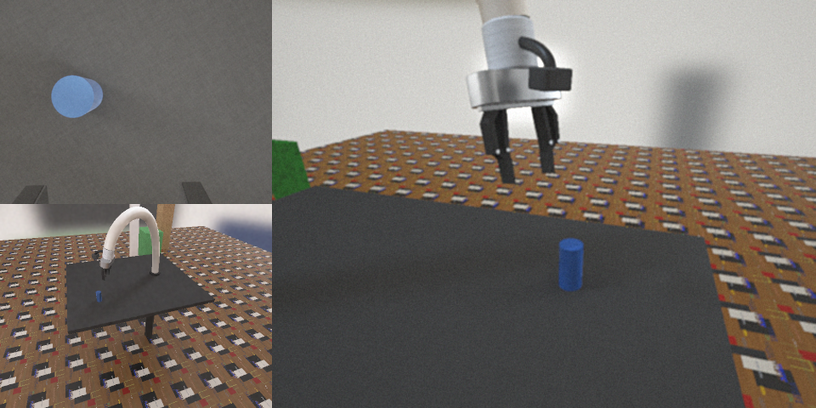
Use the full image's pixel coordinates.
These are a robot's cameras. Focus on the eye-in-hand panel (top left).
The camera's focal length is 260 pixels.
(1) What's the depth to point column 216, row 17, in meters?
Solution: 0.278m
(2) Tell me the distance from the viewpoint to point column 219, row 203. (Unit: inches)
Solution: 11.4in
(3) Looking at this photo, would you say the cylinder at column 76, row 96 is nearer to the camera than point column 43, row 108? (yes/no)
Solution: yes
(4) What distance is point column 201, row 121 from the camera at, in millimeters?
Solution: 284mm
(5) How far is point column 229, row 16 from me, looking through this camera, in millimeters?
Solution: 278mm
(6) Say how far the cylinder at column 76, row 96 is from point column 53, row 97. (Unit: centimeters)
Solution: 1.9cm
